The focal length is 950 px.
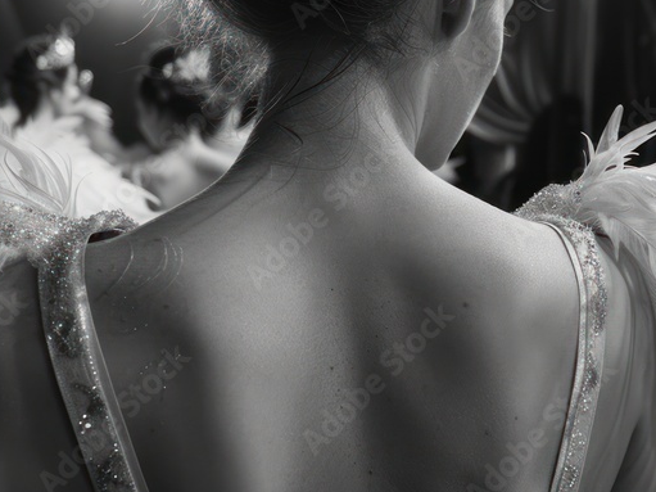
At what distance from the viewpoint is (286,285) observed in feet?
2.08

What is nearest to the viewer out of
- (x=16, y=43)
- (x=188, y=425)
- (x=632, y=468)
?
(x=188, y=425)

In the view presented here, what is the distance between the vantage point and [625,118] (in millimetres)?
2246

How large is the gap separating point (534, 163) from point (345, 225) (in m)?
1.81

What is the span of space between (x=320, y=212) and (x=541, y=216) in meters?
0.19

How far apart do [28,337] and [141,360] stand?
0.23ft

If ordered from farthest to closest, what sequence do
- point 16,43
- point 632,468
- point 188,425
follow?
point 16,43
point 632,468
point 188,425

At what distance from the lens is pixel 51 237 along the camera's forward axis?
696mm

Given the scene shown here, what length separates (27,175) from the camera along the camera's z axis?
879mm

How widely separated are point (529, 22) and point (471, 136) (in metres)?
0.33

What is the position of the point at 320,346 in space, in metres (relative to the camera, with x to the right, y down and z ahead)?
(0.00, 0.07, 0.64)

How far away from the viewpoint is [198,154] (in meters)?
2.72

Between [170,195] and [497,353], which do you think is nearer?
[497,353]

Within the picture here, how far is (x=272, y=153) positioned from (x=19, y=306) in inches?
7.5

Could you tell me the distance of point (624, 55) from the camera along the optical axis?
2.22 meters

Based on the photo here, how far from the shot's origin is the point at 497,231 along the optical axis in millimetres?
662

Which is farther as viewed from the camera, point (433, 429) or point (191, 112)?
point (191, 112)

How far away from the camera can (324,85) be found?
0.67m

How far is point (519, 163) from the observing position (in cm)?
239

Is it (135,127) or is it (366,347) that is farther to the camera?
(135,127)

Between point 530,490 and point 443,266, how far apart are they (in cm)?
18

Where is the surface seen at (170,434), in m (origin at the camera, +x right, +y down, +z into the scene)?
(-0.10, 0.12, 0.63)

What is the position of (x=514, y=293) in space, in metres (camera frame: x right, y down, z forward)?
(0.13, 0.03, 0.65)
